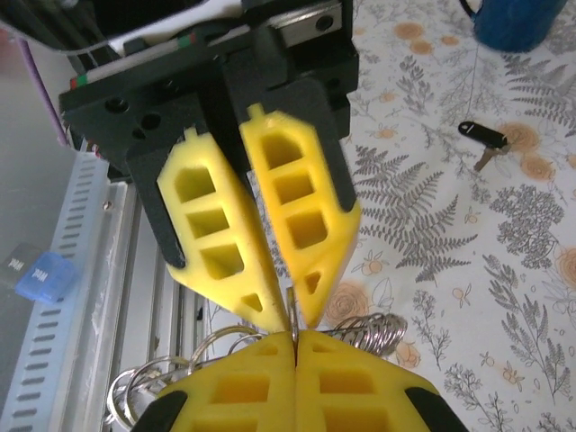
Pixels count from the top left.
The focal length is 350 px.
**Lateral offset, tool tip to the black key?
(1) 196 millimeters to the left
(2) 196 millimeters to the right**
2

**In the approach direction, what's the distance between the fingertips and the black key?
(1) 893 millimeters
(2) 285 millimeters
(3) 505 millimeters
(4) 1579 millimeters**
2

